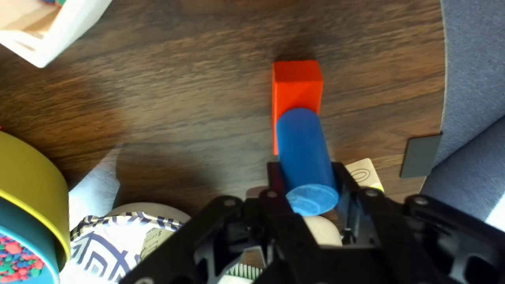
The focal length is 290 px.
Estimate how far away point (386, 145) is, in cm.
24.4
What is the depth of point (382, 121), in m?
0.23
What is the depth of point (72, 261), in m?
0.29
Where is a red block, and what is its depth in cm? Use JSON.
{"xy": [297, 77], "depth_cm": 17.2}
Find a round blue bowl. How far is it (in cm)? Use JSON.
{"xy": [21, 227], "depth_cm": 19.1}
